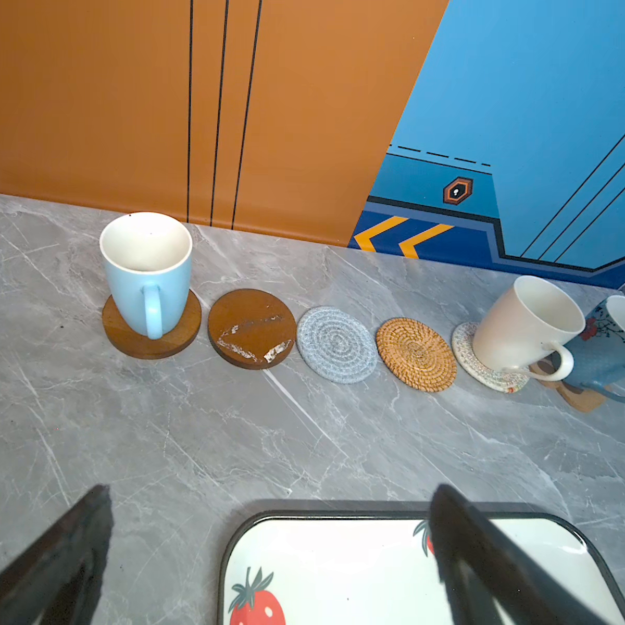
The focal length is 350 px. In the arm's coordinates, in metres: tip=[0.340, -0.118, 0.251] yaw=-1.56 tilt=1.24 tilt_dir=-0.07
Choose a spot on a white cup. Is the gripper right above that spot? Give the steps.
White cup: pixel (533, 320)
Where the gripper would land: (201, 609)
Offset right in the picture ≈ 0.323 m
Offset up in the picture ≈ 0.225 m
Picture right, in the arm's axes = (cos(yaw), sin(yaw)) = (cos(-1.56), sin(-1.56)) = (0.011, -1.000)
Picture up, in the arm's axes = (-sin(yaw), cos(yaw)) = (1.000, 0.011)
Move = offset right × picture right + offset up × picture up = 0.323 × (0.011, -1.000) + 0.225 × (1.000, 0.011) = (0.229, -0.321) m
Goal = tip + move = (0.340, -0.118) + (0.229, -0.321) = (0.569, -0.439) m
Distance to move = √(0.229² + (-0.321)²) = 0.394 m
Lined up (within 0.02 m)? 0.394 ≥ 0.02, so no
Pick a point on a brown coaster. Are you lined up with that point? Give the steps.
Brown coaster: pixel (251, 322)
Where the gripper would land: (201, 609)
Offset right in the picture ≈ 0.027 m
Offset up in the picture ≈ 0.256 m
Picture right, in the arm's axes = (cos(yaw), sin(yaw)) = (cos(-1.56), sin(-1.56)) = (0.011, -1.000)
Picture up, in the arm's axes = (-sin(yaw), cos(yaw)) = (1.000, 0.011)
Move = offset right × picture right + offset up × picture up = 0.027 × (0.011, -1.000) + 0.256 × (1.000, 0.011) = (0.256, -0.024) m
Goal = tip + move = (0.340, -0.118) + (0.256, -0.024) = (0.596, -0.142) m
Distance to move = √(0.256² + (-0.024)²) = 0.257 m
Lined up (within 0.02 m)? 0.257 ≥ 0.02, so no
